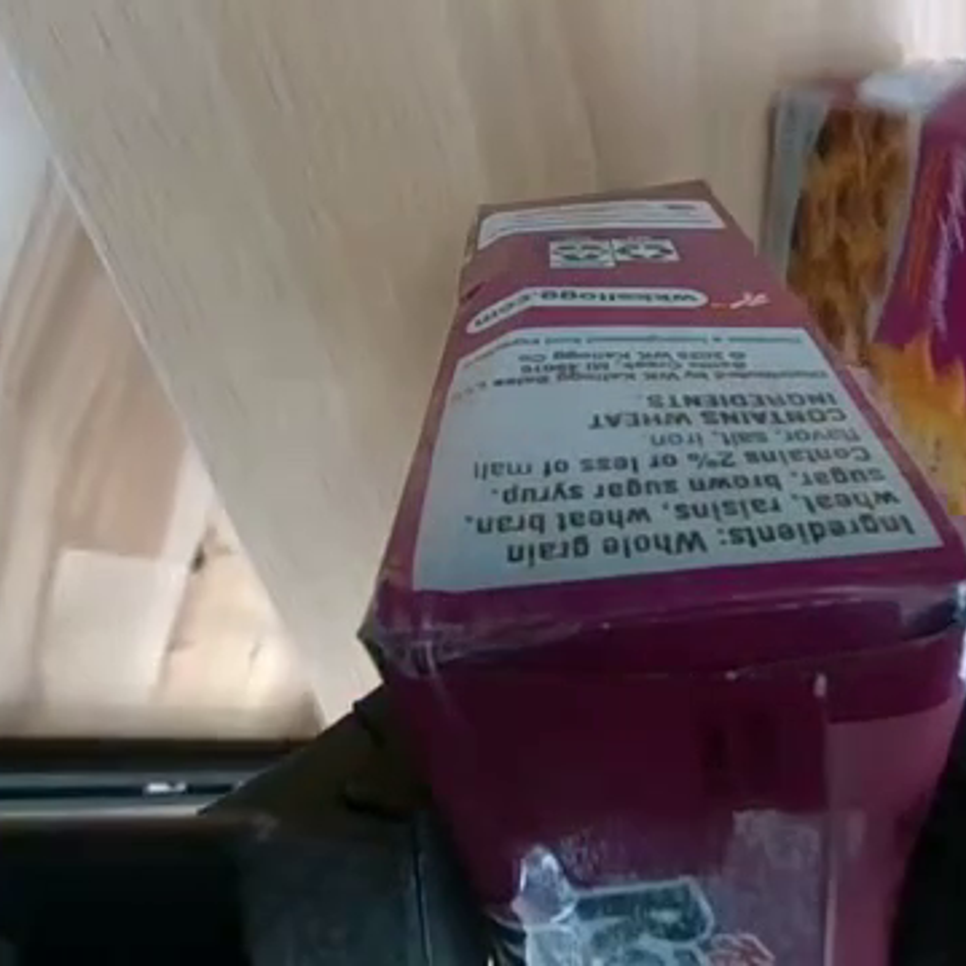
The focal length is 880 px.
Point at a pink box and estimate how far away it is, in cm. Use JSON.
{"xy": [688, 591], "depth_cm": 5.6}
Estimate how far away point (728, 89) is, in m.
0.181
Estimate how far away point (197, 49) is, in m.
0.138
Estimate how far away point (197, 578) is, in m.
0.343
